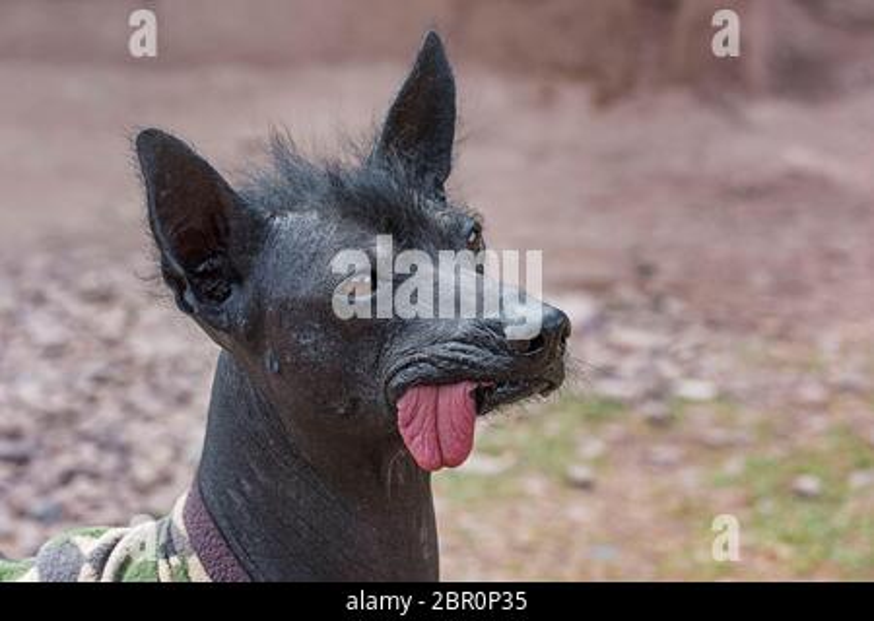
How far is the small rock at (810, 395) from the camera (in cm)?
573.4
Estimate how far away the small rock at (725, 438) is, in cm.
541.8
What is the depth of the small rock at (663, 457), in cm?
533.2
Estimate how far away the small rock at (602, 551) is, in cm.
477.3
